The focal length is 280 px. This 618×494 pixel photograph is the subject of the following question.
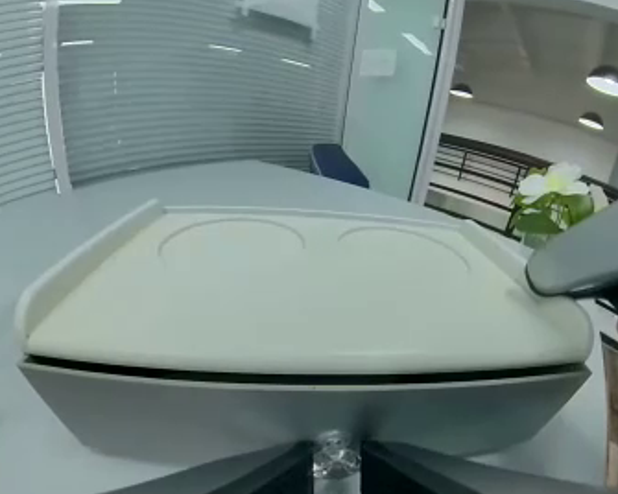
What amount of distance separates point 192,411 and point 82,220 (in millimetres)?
468

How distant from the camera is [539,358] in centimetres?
9.8

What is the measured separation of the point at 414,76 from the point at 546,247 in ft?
6.866

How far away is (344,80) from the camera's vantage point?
3.979 feet

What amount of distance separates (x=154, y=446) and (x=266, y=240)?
12.5 cm

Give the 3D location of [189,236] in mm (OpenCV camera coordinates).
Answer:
(-70, -8, 162)

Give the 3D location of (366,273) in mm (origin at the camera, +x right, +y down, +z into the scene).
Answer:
(28, 13, 135)

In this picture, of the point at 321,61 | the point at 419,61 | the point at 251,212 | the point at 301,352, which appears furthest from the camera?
the point at 419,61

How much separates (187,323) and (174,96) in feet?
2.953

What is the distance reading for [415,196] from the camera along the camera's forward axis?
7.170 ft

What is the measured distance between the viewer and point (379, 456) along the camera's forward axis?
0.253ft

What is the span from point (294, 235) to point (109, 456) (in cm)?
16.2

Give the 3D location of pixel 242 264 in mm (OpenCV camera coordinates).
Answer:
(-34, 8, 143)

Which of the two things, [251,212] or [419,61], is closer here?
[251,212]

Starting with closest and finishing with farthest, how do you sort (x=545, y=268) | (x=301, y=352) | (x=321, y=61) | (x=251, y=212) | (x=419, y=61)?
(x=301, y=352) → (x=545, y=268) → (x=251, y=212) → (x=321, y=61) → (x=419, y=61)

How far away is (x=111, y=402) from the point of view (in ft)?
0.322

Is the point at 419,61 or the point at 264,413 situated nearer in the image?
the point at 264,413

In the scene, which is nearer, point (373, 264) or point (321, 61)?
point (373, 264)

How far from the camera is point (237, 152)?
98.7 centimetres

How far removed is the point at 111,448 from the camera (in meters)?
0.101

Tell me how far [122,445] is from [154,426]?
0.032m

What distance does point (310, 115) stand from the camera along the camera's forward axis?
116.2cm

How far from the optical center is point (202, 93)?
32.58 inches
